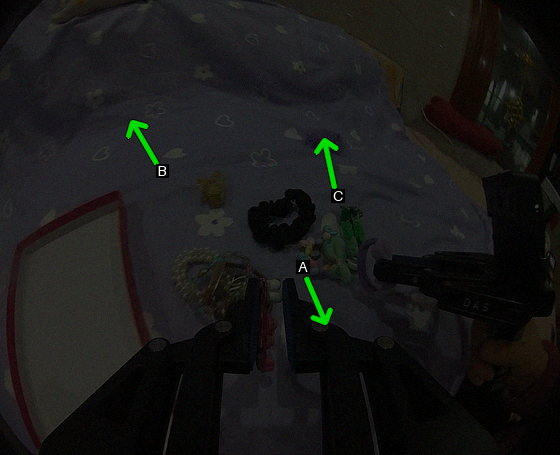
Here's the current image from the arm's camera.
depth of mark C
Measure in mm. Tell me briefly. It's roughly 374 millimeters from the lens.
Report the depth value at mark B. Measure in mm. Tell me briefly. It's about 317 millimeters away.
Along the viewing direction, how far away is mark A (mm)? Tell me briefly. About 80 millimeters.
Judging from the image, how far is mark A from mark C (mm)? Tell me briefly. Looks like 368 millimeters.
